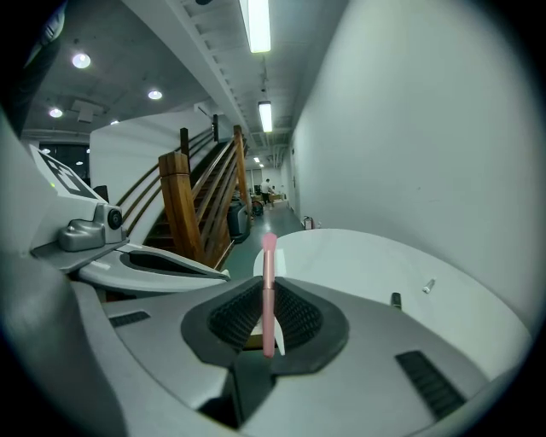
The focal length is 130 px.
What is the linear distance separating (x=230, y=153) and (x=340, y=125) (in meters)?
1.805

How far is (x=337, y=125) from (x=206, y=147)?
13.656 feet

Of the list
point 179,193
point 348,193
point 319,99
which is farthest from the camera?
point 319,99

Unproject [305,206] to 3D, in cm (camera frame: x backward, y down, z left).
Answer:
(-236.0, -15.3, -64.3)

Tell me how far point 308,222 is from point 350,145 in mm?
1249

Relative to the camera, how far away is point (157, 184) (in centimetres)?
189.2

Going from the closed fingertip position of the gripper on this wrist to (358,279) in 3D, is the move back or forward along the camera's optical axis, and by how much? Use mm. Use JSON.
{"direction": "forward", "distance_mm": 172}

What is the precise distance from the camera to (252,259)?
1.878 metres

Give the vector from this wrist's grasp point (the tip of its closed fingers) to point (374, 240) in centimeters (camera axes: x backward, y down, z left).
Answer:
(-34.2, 5.2, -43.4)

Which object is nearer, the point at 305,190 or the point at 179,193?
the point at 179,193

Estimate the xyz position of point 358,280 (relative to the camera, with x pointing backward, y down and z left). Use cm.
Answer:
(-27.5, 16.9, -22.5)

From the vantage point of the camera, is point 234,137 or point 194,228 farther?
point 234,137

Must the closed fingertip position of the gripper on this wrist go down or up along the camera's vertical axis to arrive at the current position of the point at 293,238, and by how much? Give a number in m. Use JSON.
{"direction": "down", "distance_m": 0.053}

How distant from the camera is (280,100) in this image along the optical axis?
6.410 feet

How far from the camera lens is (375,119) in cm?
46.5

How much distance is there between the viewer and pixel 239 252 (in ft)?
6.877

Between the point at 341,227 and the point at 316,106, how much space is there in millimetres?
1345

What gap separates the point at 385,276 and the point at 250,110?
315.8cm

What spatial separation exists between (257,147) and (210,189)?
10.521ft

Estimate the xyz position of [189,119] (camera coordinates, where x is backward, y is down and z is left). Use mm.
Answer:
(-2765, -2705, 2294)

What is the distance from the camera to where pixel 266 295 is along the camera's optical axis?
9.9 cm

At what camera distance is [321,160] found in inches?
53.32

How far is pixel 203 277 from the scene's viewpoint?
0.081 m

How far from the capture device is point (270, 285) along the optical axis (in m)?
0.105

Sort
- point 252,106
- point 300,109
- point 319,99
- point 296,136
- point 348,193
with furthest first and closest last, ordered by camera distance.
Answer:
point 296,136
point 252,106
point 300,109
point 319,99
point 348,193

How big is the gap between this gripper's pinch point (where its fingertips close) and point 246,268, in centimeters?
175.3
